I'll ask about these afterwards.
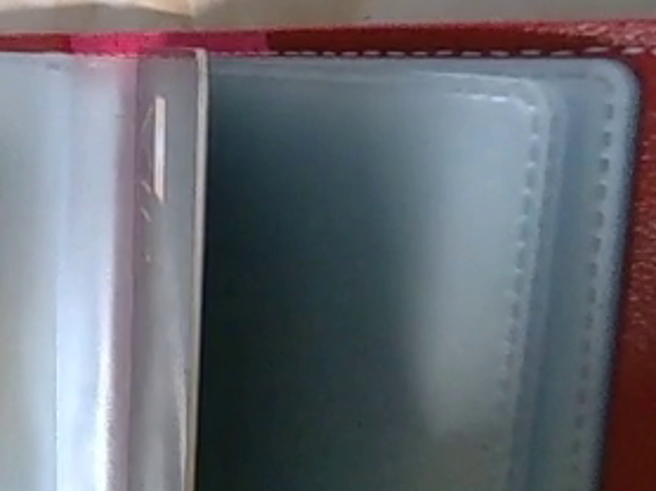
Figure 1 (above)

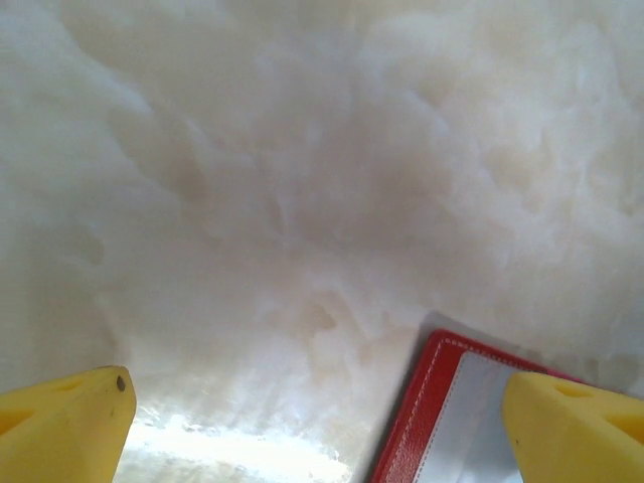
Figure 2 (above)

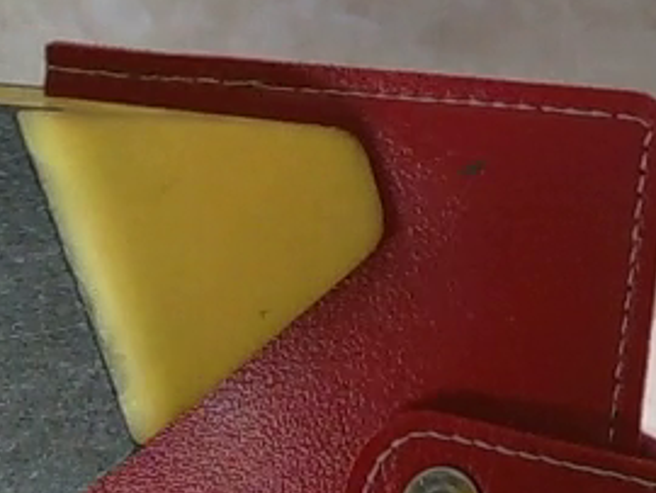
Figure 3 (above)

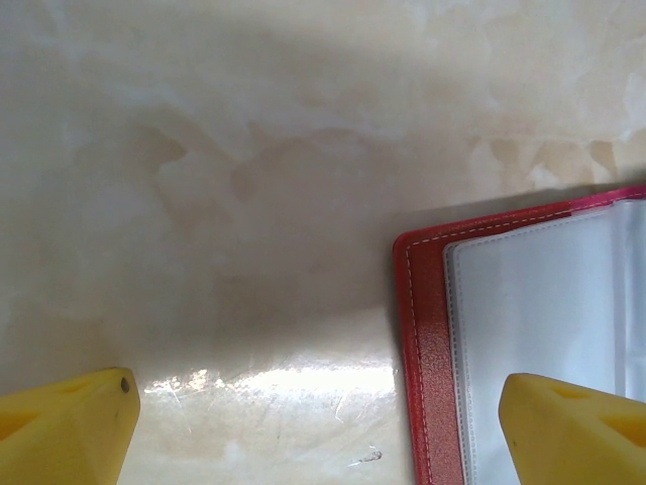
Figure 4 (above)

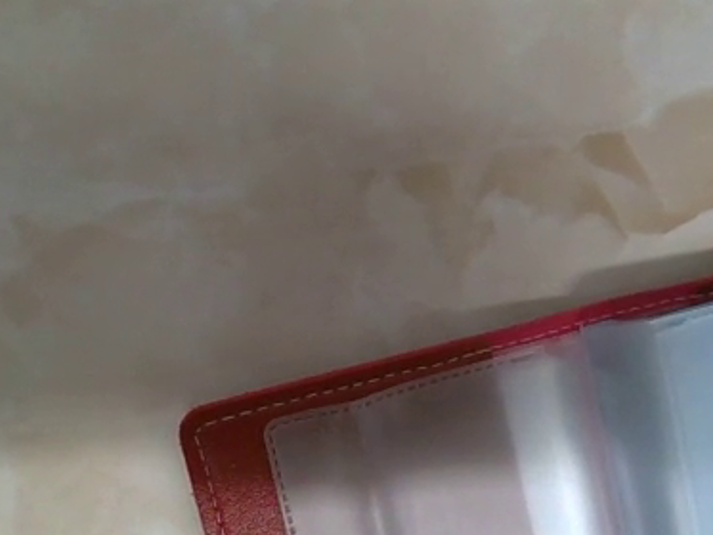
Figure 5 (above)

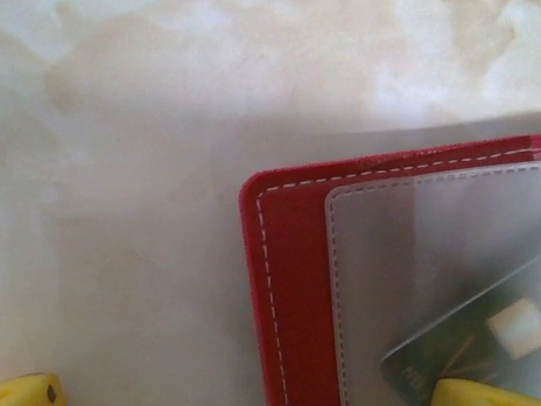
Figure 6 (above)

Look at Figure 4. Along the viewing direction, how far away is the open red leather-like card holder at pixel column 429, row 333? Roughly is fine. About 12 cm.
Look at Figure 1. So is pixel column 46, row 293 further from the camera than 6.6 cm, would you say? Yep.
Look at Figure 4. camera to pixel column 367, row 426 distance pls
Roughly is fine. About 12 cm.
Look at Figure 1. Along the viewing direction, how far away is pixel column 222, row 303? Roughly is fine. About 11 cm.
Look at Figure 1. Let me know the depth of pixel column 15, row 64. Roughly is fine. About 14 cm.
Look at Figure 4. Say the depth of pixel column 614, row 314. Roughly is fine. About 13 cm.
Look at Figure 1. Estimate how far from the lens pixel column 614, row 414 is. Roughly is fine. About 8 cm.
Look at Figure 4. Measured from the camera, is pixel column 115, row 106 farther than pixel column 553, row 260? Nope.
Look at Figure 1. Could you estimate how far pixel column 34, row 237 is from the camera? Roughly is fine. About 14 cm.
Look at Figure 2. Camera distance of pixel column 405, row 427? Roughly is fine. About 14 cm.
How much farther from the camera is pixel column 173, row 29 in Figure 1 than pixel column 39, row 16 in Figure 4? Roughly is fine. 4 cm.
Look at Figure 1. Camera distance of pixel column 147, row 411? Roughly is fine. About 12 cm.
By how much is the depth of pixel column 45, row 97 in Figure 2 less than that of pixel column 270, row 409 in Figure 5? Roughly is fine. 5 cm.
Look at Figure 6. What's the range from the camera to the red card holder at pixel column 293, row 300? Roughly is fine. About 9 cm.
